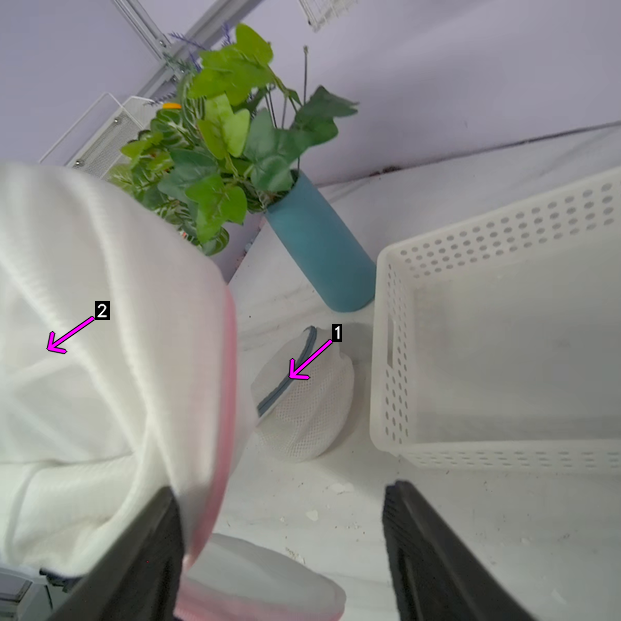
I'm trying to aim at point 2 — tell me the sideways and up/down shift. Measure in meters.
left 0.068 meters and up 0.032 meters

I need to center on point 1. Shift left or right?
right

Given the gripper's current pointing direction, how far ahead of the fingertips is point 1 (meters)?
0.278 meters

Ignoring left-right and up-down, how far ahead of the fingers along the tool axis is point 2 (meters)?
0.021 meters

